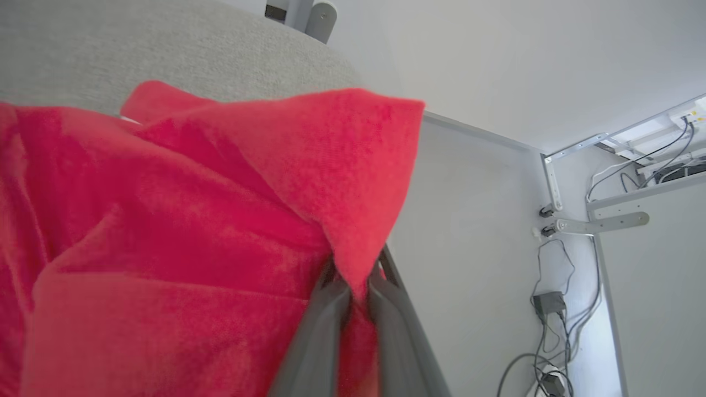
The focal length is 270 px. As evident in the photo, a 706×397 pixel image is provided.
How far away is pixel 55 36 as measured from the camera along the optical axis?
20.1 centimetres

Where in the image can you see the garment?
(165, 220)

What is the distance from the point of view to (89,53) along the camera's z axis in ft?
0.665

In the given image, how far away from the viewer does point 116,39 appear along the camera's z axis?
201 mm

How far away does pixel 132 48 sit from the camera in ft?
0.651

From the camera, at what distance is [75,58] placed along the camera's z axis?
0.656 feet
